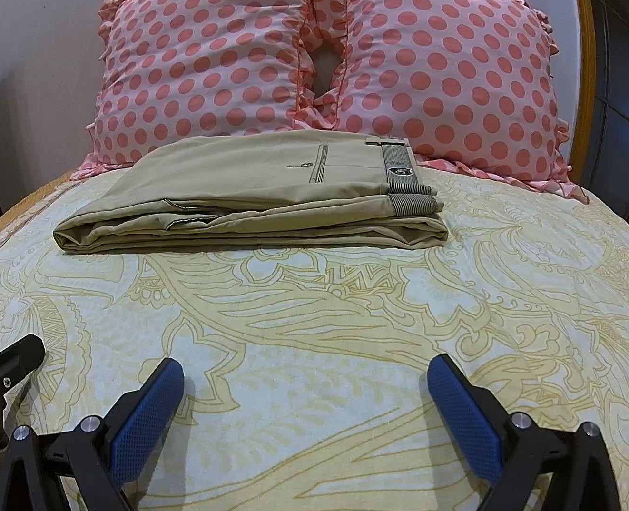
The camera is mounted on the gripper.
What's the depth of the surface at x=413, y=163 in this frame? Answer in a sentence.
Its depth is about 29.1 centimetres.

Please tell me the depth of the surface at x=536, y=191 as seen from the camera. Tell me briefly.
34.5 centimetres.

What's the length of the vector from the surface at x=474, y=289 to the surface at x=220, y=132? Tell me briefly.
About 40.3 centimetres, straight-line.

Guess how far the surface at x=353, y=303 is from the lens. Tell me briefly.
Estimated at 14.7 centimetres.

